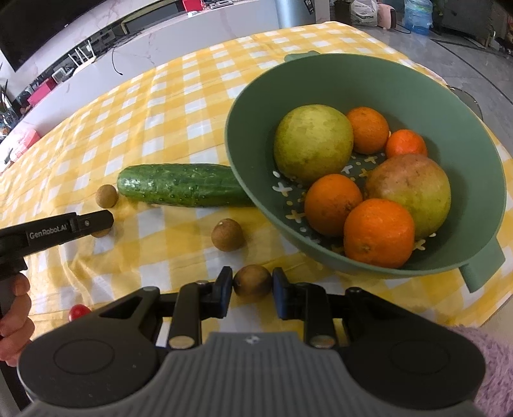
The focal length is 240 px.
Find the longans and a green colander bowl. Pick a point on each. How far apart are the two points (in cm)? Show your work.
Longans: pixel (226, 234), depth ~ 17.4 cm
Green colander bowl: pixel (400, 80), depth ~ 16.3 cm
Gap across the image ~ 20.5 cm
Depth gap = 17.4 - 16.3 = 1.1 cm
Distance = sqrt(gap across the image**2 + depth gap**2) = sqrt(20.5**2 + 1.1**2) = 20.5 cm
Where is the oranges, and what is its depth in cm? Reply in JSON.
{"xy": [378, 232], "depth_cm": 11.5}
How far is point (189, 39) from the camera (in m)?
1.224
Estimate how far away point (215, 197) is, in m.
0.187
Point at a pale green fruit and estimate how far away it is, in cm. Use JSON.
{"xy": [312, 141], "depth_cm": 15.7}
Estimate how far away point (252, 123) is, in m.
0.167
